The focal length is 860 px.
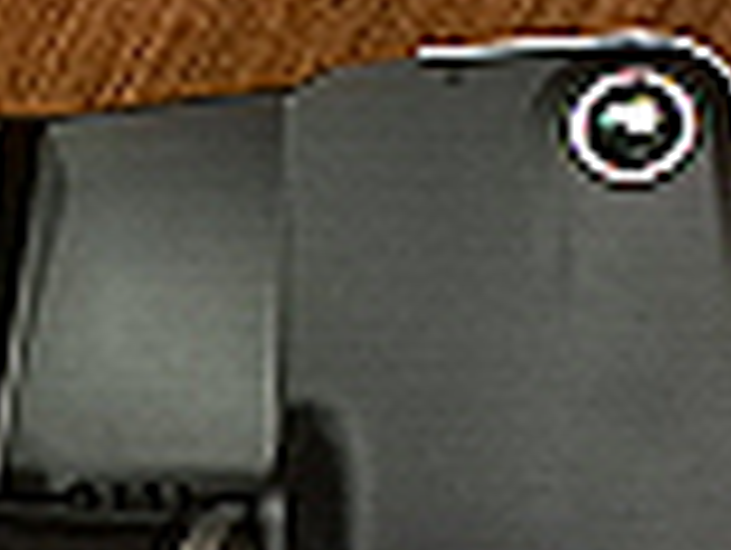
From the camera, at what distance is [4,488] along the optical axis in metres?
0.471

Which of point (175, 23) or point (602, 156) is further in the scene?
point (175, 23)

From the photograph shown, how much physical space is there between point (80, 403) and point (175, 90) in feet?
1.226

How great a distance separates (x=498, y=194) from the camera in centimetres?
42.8

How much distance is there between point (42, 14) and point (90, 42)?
6.1cm

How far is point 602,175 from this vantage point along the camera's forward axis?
42.0 centimetres

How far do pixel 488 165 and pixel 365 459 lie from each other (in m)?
0.156

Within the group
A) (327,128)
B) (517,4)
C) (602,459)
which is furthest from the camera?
(517,4)

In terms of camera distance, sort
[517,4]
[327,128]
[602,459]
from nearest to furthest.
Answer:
[602,459] → [327,128] → [517,4]

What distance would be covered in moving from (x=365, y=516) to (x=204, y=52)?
19.62 inches

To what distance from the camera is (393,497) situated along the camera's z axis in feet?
1.317

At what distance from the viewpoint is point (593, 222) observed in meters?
0.419

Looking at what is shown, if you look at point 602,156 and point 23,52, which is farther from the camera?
point 23,52

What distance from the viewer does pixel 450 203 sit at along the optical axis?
1.415 ft

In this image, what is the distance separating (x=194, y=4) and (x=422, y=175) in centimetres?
42.4

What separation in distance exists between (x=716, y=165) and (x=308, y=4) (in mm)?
435

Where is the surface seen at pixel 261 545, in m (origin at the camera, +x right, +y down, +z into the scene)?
(-0.048, 0.124, 0.392)

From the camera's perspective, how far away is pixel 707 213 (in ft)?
1.358

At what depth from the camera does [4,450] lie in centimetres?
47.5

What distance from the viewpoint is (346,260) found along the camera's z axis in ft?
1.422

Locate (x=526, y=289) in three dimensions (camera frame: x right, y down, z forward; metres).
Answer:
(0.075, 0.007, 0.418)

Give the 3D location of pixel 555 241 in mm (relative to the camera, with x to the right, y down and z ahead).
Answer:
(89, -16, 420)
